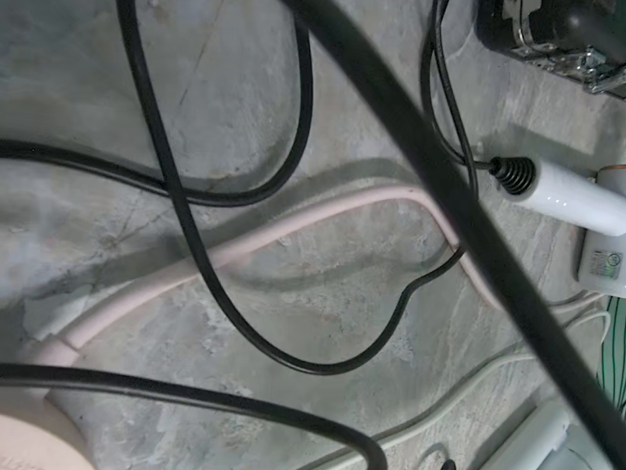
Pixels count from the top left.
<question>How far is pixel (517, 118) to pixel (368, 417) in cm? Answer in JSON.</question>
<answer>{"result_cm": 22.0}</answer>
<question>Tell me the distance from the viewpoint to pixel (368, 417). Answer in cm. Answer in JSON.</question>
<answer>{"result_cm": 24.5}</answer>
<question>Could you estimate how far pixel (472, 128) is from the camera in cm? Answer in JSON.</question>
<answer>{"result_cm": 27.6}</answer>
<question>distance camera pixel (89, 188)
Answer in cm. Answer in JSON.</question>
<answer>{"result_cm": 15.5}</answer>
